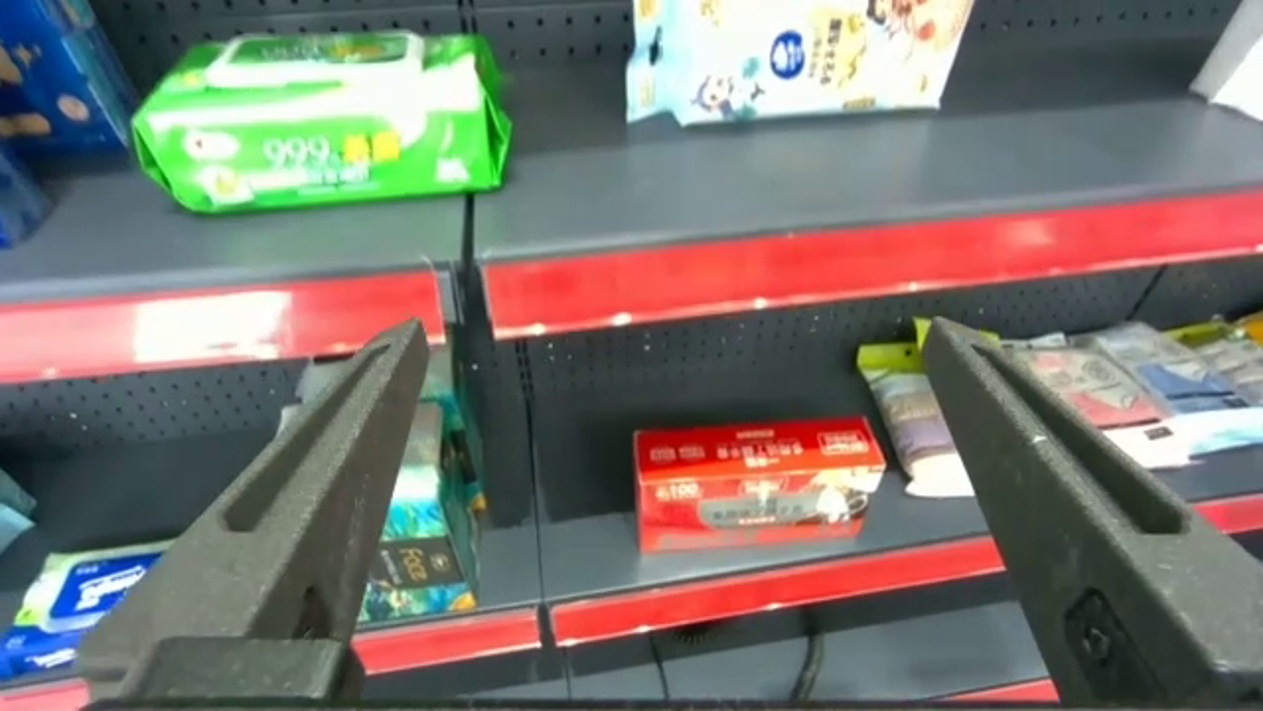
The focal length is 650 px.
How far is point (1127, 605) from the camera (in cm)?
7.4
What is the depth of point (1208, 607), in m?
0.069
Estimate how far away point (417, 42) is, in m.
0.409
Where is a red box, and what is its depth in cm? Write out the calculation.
Location: (756, 480)
Edges: (637, 492), (883, 474)
Size in the image = √((883 - 637)² + (492 - 474)²) = 247 px
True size ≈ 23.8 cm
Distance = focal length × true size / size in the image = 650 × 23.8 / 247 = 62.6 cm
